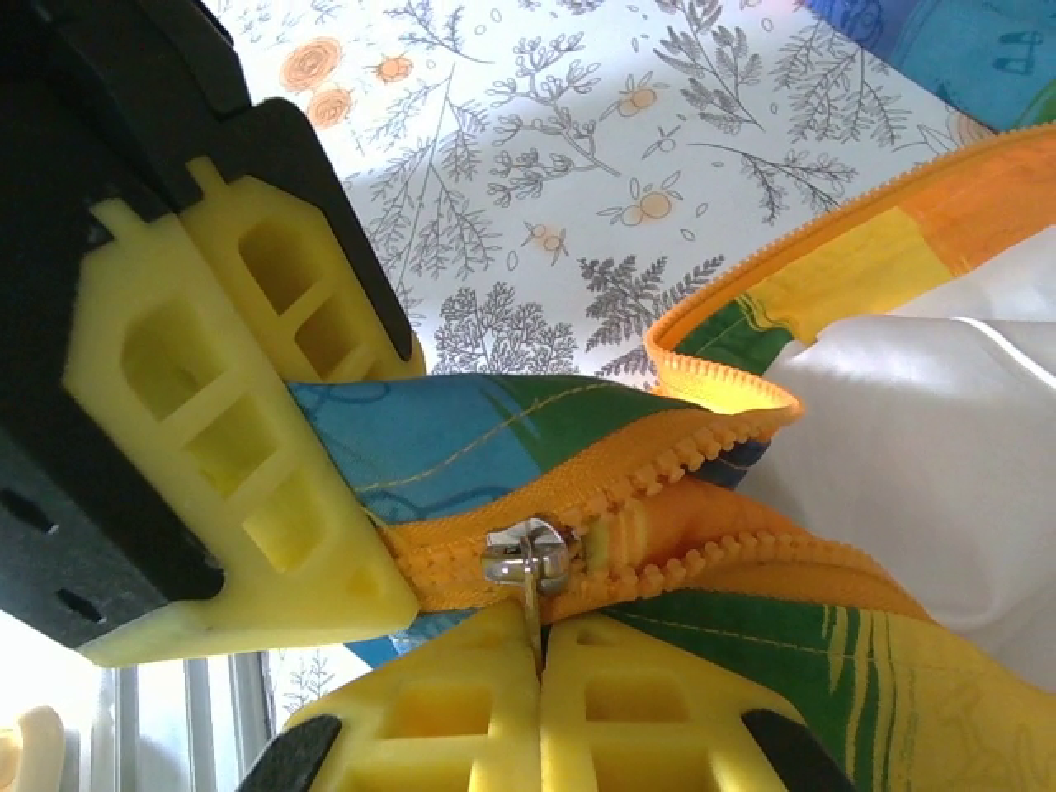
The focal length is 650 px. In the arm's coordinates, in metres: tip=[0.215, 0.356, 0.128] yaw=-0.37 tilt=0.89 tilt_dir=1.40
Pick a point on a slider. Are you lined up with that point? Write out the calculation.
Slider: at (532, 553)
Going straight down, the gripper lands at: (628, 662)
Error right in the image: about 0.004 m
Error up in the image: about 0.009 m
Image right, in the arm's axes = (cos(yaw), sin(yaw)) = (cos(-0.37), sin(-0.37)) = (0.932, -0.362)
Image up, in the arm's axes = (-sin(yaw), cos(yaw)) = (0.362, 0.932)
Move = error right * image right + error up * image up = 0.004 * (0.932, -0.362) + 0.009 * (0.362, 0.932) = (0.007, 0.007) m
New position = tip + move = (0.215, 0.356) + (0.007, 0.007) = (0.222, 0.363) m
Length of the move = sqrt(0.007^2 + 0.007^2) = 0.010 m
Lined up (within 0.02 m)? 0.010 < 0.02, so yes
